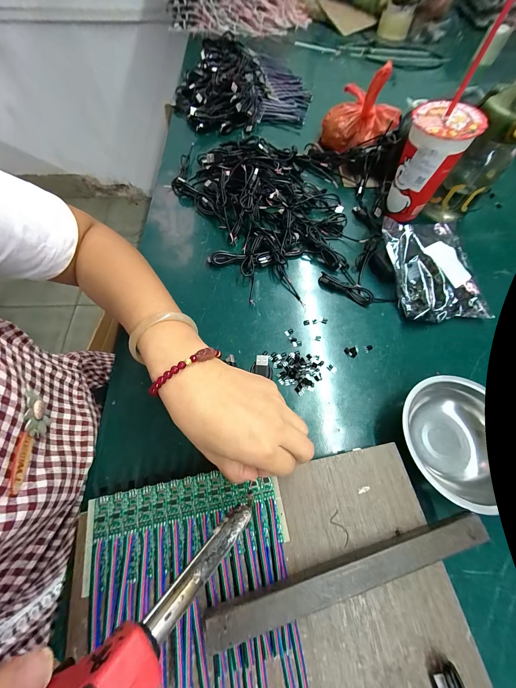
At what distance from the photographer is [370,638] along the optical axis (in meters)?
0.19

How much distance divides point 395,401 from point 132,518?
0.994ft

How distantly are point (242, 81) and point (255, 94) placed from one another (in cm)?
3.7

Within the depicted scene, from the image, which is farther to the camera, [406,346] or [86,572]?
[406,346]

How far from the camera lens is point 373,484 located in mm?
235

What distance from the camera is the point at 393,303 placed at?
37.0 cm

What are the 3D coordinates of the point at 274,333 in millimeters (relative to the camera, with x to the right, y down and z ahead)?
(22, -14, 337)

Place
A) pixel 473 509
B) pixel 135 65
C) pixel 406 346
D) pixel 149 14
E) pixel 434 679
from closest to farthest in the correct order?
pixel 434 679 < pixel 473 509 < pixel 406 346 < pixel 149 14 < pixel 135 65

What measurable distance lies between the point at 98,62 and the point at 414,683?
5.502ft

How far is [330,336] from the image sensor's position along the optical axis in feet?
1.11

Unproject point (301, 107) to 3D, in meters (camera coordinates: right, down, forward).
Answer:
(0.106, -0.573, 0.601)

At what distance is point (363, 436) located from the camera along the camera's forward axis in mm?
285

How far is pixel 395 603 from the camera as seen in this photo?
0.654 ft

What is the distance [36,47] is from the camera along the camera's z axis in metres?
0.91

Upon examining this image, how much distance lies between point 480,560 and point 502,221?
1.770ft

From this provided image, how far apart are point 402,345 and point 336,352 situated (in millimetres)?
97

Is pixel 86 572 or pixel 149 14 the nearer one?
pixel 86 572

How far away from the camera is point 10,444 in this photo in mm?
169

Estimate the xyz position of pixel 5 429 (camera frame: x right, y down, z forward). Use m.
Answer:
(-0.167, 0.056, 0.164)

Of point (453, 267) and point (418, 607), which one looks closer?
point (418, 607)

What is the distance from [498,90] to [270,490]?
59.3cm

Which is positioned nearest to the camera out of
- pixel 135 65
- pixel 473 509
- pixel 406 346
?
pixel 473 509

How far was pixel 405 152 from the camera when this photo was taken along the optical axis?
0.37 m
